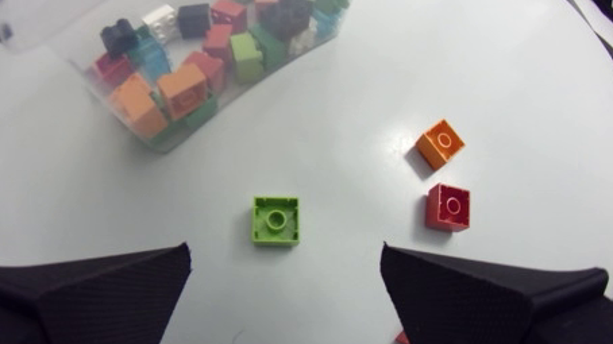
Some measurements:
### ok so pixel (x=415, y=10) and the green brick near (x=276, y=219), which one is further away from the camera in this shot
pixel (x=415, y=10)

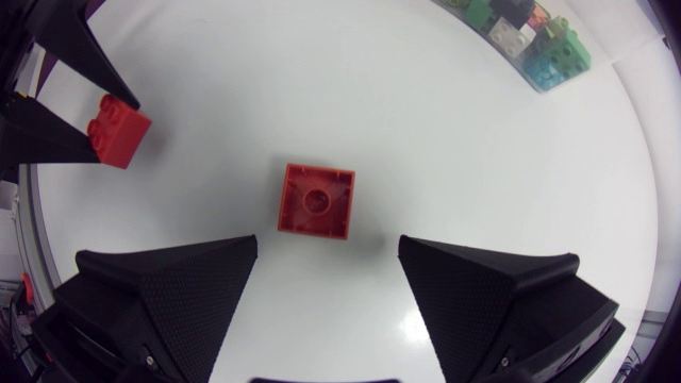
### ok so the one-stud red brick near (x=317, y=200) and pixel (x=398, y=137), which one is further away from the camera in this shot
pixel (x=398, y=137)

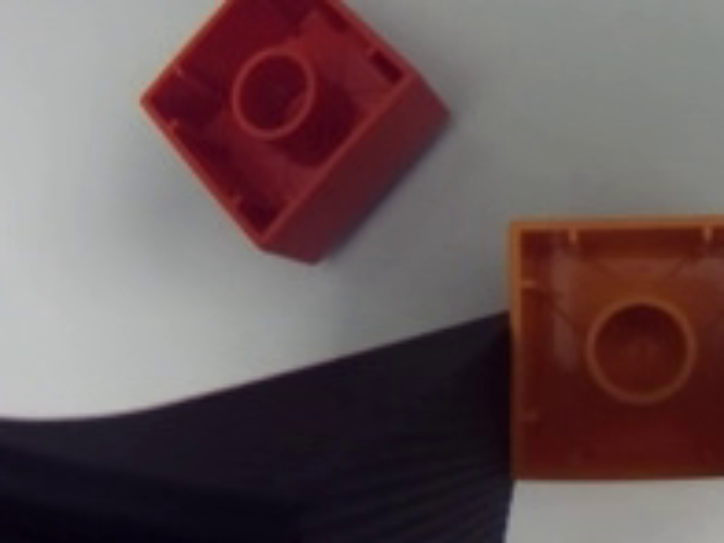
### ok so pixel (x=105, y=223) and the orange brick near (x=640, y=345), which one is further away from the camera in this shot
pixel (x=105, y=223)

